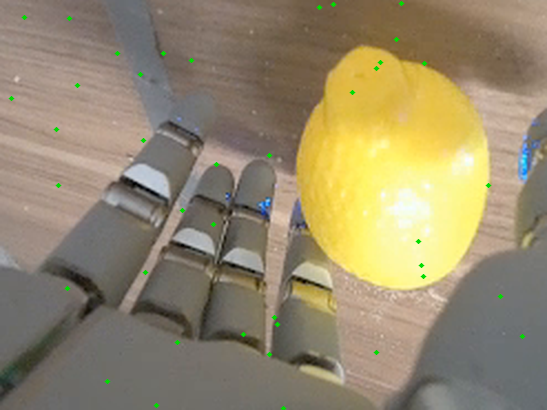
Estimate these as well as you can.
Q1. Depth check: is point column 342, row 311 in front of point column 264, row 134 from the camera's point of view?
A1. no

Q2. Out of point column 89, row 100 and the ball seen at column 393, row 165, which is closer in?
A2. the ball seen at column 393, row 165

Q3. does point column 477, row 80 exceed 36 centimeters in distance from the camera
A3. no

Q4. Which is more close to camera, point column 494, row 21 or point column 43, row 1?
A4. point column 494, row 21

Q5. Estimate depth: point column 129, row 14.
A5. about 18.4 centimeters

